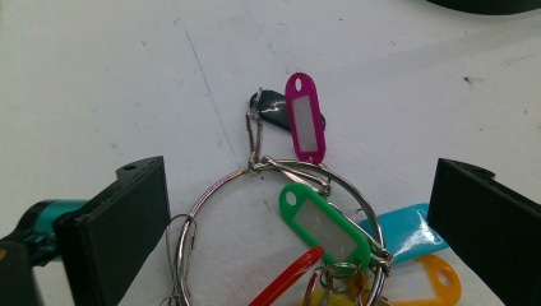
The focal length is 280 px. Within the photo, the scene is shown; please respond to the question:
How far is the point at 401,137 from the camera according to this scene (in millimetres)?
162

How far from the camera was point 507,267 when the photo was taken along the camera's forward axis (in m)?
0.067

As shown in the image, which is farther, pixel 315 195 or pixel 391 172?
pixel 391 172

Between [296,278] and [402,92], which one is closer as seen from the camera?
[296,278]

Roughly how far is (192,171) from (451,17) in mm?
247

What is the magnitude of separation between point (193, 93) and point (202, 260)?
0.338 feet

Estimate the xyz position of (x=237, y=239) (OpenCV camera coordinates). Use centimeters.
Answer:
(-1.5, 4.0, 12.7)

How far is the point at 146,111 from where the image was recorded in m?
0.167

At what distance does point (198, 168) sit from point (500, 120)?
0.610ft

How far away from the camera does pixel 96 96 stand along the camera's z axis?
173mm

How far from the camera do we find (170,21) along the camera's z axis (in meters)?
0.217

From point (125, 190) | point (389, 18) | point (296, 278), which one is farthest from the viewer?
point (389, 18)

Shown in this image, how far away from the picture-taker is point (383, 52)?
20.4 centimetres

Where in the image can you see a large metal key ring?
(218, 191)

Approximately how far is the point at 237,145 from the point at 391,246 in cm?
9.1

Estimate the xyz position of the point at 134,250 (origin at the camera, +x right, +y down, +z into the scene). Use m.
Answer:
(-0.035, 0.025, 0.071)

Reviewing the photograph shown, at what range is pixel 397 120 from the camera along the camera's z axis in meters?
0.169

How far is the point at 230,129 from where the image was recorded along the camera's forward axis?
0.530 feet
